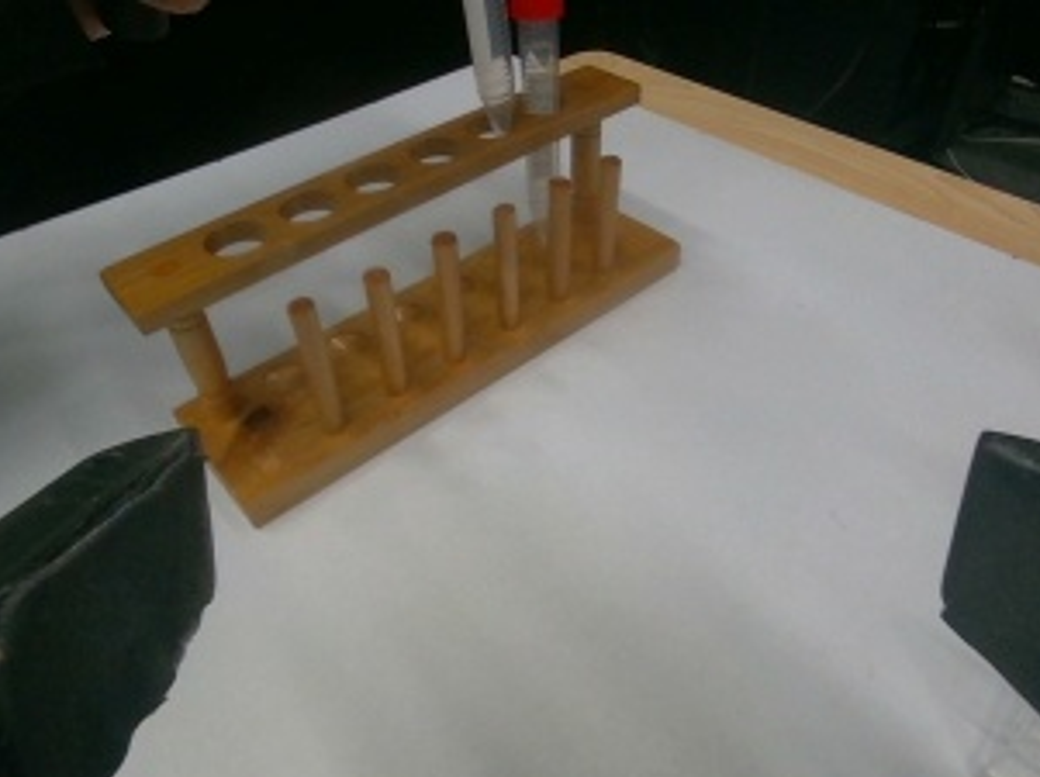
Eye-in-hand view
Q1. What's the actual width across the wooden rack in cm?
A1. 10.3 centimetres

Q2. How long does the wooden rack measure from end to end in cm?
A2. 19.5 centimetres

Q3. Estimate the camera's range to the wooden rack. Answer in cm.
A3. 30.1 centimetres

